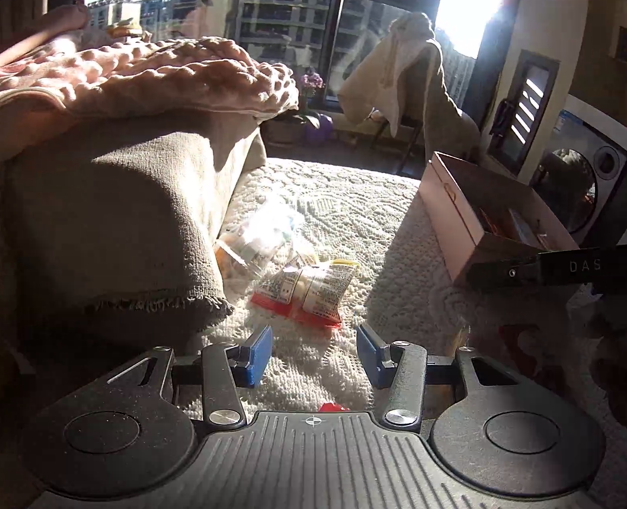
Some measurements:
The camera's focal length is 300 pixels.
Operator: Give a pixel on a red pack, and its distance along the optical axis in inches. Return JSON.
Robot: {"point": [528, 349], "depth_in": 9.0}
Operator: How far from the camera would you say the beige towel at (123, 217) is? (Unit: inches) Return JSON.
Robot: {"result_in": 5.3}
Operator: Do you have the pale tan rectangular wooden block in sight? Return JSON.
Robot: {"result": false}
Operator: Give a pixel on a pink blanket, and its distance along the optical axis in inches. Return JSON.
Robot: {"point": [151, 82], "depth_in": 6.1}
